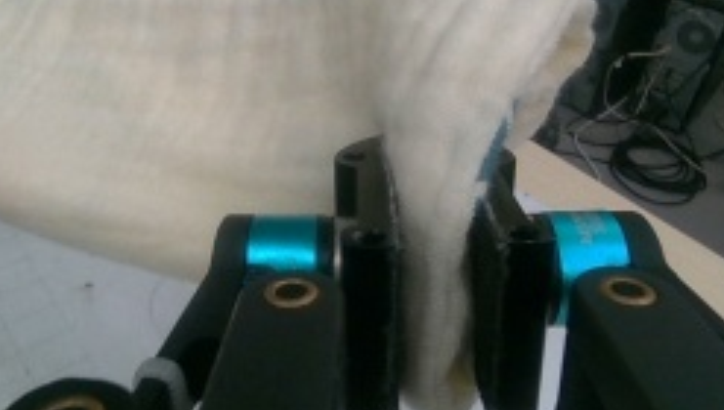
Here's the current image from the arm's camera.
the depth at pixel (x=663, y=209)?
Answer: approx. 141.7 cm
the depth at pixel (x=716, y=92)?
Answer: approx. 181.1 cm
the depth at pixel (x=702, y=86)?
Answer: approx. 152.5 cm
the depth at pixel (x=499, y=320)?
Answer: approx. 8.0 cm
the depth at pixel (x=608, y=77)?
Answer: approx. 157.6 cm
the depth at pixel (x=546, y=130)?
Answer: approx. 161.1 cm
